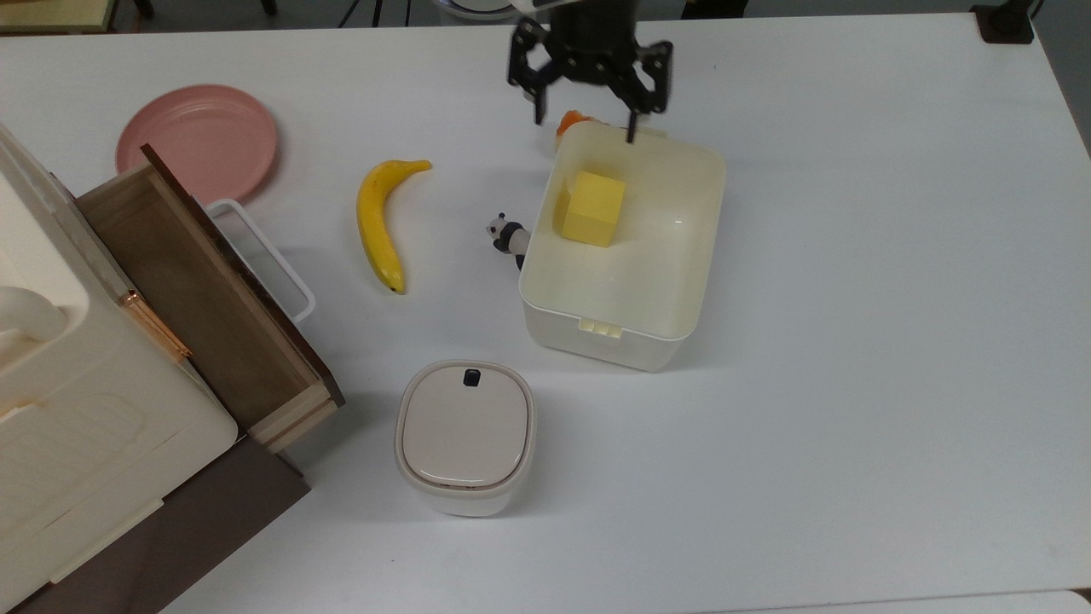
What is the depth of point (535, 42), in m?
0.68
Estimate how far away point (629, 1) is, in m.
0.61
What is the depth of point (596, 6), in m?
0.60
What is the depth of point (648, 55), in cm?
65.6
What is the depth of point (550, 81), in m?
0.69
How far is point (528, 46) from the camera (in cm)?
67.8
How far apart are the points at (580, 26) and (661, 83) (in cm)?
9.4
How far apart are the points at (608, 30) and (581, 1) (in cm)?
3.4
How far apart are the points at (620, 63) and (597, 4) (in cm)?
7.5
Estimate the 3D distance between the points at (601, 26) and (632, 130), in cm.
12.8
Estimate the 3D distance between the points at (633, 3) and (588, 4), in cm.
4.4
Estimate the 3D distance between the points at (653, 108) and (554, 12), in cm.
12.9
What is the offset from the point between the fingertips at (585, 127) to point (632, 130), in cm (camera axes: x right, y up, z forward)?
4.2, -1.0, -2.7
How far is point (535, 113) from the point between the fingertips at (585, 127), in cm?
5.1
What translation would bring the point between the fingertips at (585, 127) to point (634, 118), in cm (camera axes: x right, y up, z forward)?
4.3, -0.1, -4.0
